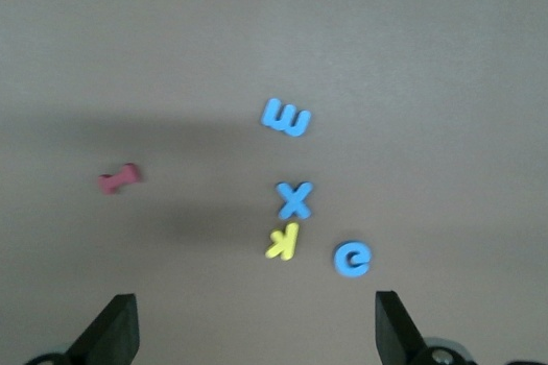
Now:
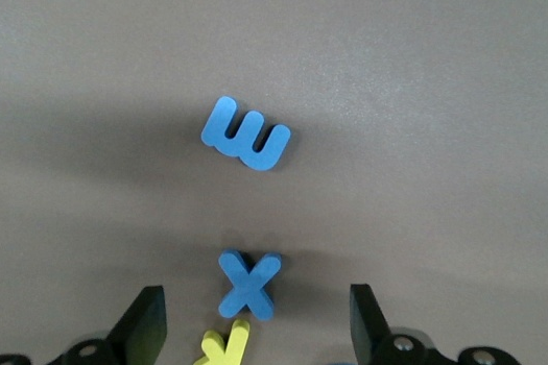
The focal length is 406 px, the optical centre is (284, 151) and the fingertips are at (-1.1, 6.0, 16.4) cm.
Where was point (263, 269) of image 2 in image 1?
[302, 190]
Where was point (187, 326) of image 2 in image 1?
[260, 228]
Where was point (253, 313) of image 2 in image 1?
[298, 216]
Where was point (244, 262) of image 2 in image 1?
[290, 188]
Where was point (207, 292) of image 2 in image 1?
[271, 207]
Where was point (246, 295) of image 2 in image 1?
[293, 206]
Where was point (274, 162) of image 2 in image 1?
[303, 130]
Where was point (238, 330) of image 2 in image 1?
[291, 226]
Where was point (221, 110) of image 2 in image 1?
[271, 105]
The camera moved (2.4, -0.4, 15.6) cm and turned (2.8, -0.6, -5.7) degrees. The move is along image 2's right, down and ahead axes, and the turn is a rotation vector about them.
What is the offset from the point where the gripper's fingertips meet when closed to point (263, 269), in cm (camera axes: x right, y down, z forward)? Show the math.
Match in image 1: (302, 190)
Lens distortion: small
With the camera's turn undone = (302, 190) rotated by (-2.8, 0.6, 5.7) degrees = (301, 212)
Disparity in y = 212 - 269 = -57 px
Pixels from centre = 212 - 151 = 61 px
Depth = (focal length · move down - pixels from centre · move ahead) / disparity = (406 · (-0.4) - 61 · 15.6) / (-57) = (-162.4 - 951.6) / (-57) = -1114 / (-57) = 19.5 cm
Right of the camera = (x - centre x) · depth / focal length = (263 - 284) · 19.5 / 406 = -1.0 cm
Down from the camera = (y - centre y) · depth / focal length = (269 - 151) · 19.5 / 406 = 5.7 cm
From the fingertips = (right, down, depth) - fingertips = (-1.0, 5.7, 19.5) - (-1.1, 6.0, 16.4) = (0.1, -0.3, 3.1) cm
Is that point where the fingertips would close? no
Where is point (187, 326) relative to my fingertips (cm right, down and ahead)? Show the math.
Match in image 1: (260, 228)
Lens distortion: small
With the camera's turn undone = (260, 228) rotated by (-2.8, 0.6, 5.7) degrees = (255, 246)
Disparity in y = 246 - 326 = -80 px
Pixels from centre = 246 - 151 = 95 px
Depth = (focal length · move down - pixels from centre · move ahead) / disparity = (406 · (-0.4) - 95 · 15.6) / (-80) = (-162.4 - 1482) / (-80) = -1644.4 / (-80) = 20.6 cm
Right of the camera = (x - centre x) · depth / focal length = (187 - 284) · 20.6 / 406 = -4.9 cm
Down from the camera = (y - centre y) · depth / focal length = (326 - 151) · 20.6 / 406 = 8.9 cm
From the fingertips = (right, down, depth) - fingertips = (-4.9, 8.9, 20.6) - (-1.1, 6.0, 16.4) = (-3.8, 2.9, 4.2) cm
Is that point where the fingertips would close? no
